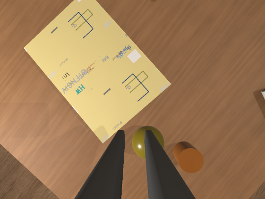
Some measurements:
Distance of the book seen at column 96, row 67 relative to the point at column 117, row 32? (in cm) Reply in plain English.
Around 5.6 cm, point to point.
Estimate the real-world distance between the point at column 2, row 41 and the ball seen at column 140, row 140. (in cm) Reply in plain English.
Around 27.2 cm, point to point.
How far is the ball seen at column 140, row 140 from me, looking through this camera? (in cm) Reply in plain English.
It's roughly 16.3 cm from the lens.
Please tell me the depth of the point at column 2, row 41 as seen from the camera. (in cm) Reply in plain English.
22.1 cm.
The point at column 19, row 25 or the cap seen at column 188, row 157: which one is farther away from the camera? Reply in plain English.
The point at column 19, row 25, by depth.
